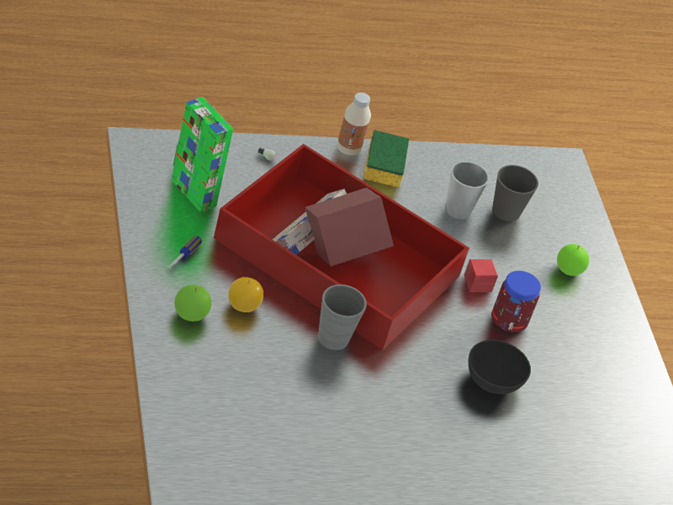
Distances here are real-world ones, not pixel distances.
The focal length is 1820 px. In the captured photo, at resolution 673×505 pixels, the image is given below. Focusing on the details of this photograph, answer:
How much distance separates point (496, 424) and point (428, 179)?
616 millimetres

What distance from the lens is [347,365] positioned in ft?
10.322

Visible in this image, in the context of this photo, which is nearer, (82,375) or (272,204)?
(272,204)

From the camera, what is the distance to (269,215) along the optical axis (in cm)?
337.4

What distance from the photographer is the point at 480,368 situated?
3.200 metres

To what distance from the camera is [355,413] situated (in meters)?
3.071

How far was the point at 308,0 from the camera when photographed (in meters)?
4.940

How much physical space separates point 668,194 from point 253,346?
1.847 meters

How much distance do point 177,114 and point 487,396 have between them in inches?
62.66

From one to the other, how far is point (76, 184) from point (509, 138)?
1.154 m

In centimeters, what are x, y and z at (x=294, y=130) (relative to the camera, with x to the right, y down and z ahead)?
(-10.6, -30.5, 453.9)

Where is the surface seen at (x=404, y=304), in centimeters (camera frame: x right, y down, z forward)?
(12.2, 9.3, 327.8)

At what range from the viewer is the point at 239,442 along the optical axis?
2.975m

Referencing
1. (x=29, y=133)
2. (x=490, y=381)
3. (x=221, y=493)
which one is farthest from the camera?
(x=29, y=133)

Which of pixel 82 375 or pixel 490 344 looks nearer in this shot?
pixel 490 344

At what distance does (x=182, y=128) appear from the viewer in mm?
3297

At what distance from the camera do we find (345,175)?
3.396 m
